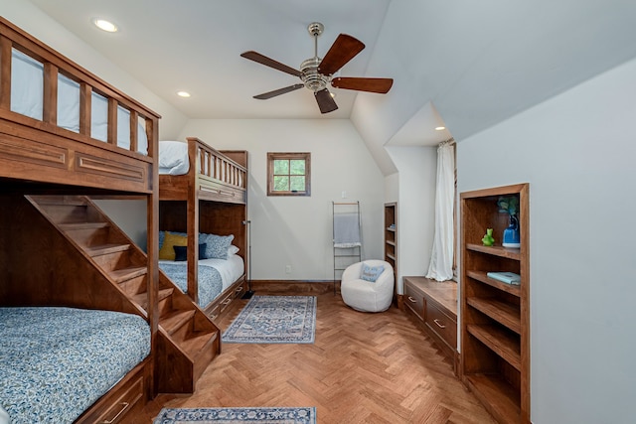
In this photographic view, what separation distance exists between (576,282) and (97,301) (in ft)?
9.41

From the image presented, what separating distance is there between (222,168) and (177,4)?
1.76 m

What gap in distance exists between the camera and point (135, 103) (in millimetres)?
1795

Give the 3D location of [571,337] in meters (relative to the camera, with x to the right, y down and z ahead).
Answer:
(1.17, 0.58, 1.24)

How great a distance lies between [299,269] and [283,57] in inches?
125

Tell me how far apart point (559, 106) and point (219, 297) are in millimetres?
3465

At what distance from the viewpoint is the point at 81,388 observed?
1.29 m

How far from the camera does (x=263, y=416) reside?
1764mm

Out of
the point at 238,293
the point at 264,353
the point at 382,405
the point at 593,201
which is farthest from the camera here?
the point at 238,293

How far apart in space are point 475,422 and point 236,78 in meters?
3.83

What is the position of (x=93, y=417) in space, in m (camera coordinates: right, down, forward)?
(-1.16, 1.06, 1.39)

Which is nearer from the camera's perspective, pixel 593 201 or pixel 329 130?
pixel 593 201

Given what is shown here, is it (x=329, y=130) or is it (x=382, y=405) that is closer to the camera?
(x=382, y=405)

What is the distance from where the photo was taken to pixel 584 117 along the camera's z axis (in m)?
1.17

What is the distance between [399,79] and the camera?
8.09 ft

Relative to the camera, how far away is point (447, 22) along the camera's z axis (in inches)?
62.5

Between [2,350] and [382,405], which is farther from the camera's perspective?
[382,405]

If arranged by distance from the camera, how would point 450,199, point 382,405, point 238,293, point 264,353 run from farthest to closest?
point 238,293 → point 450,199 → point 264,353 → point 382,405

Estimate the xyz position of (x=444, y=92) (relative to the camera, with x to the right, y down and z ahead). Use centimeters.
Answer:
(94, -89, 200)

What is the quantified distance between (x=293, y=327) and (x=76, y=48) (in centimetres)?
352

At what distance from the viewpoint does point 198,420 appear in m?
1.73

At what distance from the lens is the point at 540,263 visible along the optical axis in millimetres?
1434

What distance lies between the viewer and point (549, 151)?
1.35 metres
